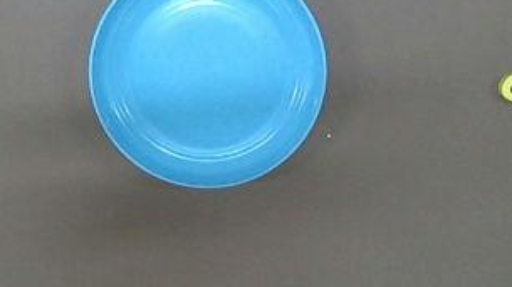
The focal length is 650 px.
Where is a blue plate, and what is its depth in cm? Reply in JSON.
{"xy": [208, 51], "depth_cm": 56.1}
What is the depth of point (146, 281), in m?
0.59
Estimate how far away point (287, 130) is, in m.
0.56
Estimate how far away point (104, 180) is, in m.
0.58
